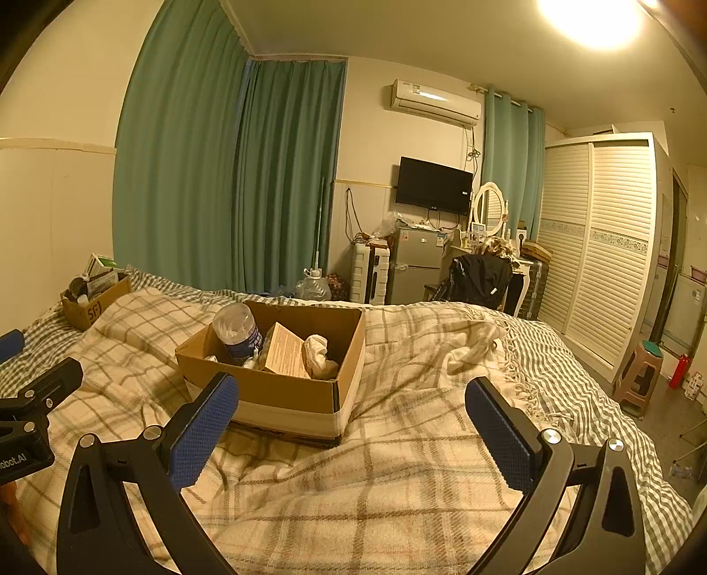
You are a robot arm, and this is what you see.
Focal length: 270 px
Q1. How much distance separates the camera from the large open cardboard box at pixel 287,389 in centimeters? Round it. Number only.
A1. 27

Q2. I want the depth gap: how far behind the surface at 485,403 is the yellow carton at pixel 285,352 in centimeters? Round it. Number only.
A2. 28

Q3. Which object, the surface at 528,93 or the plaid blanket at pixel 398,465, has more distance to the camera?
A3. surface at 528,93

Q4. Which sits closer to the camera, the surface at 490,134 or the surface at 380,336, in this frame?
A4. surface at 380,336

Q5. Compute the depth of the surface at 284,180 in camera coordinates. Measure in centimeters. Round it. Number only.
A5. 229

